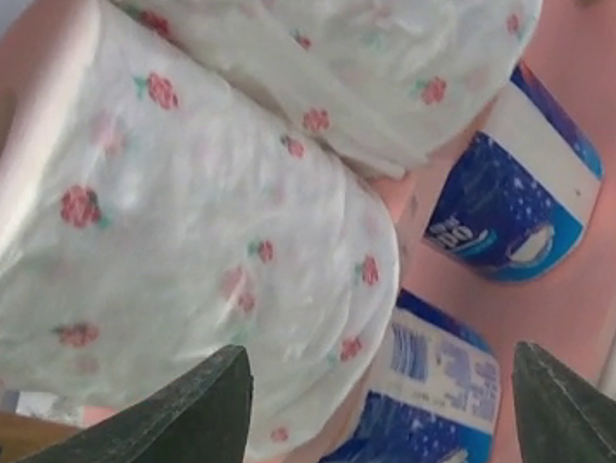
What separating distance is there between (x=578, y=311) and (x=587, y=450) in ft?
0.960

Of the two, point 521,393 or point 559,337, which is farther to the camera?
point 559,337

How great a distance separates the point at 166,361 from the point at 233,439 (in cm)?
9.1

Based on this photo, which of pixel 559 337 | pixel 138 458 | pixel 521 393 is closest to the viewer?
pixel 138 458

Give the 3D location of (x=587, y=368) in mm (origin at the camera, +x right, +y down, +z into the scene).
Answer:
(149, 73, 343)

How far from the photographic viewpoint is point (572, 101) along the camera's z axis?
0.416 metres

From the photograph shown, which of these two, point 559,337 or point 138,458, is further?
point 559,337

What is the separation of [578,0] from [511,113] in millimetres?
164

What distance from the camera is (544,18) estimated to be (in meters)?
0.461

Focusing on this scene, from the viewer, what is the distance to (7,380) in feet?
0.694

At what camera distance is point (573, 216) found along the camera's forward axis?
14.22 inches

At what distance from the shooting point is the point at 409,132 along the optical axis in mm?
262

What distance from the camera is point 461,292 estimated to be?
41.8 cm

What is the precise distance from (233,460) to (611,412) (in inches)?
2.91

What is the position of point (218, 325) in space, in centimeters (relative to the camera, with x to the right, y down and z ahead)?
(-2.8, 3.0, 21.9)

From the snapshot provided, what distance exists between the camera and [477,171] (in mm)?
324

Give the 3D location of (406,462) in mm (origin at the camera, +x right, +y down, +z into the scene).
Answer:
(48, 113, 325)

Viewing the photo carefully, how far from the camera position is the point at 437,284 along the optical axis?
436 millimetres

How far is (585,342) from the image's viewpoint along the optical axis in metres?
0.343

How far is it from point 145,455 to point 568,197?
31.5 cm

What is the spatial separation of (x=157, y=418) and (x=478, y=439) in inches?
11.11

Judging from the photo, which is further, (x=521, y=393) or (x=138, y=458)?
(x=521, y=393)

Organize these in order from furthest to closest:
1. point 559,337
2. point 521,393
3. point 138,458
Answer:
1. point 559,337
2. point 521,393
3. point 138,458
